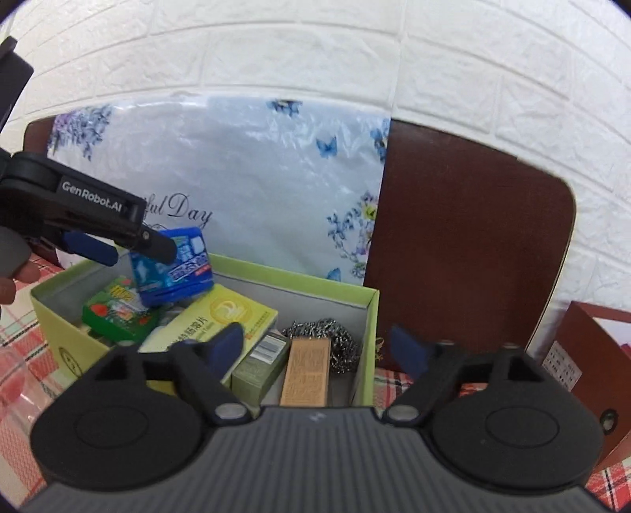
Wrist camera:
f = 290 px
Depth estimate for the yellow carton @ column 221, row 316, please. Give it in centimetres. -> 22.2 centimetres
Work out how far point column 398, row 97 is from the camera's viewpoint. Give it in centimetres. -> 23.1 centimetres
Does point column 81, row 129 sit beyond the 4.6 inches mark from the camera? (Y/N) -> Y
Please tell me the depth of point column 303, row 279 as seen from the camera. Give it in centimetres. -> 26.4 centimetres
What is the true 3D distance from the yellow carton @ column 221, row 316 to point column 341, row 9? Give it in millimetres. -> 303 millimetres
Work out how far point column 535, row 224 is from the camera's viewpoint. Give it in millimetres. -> 221 millimetres
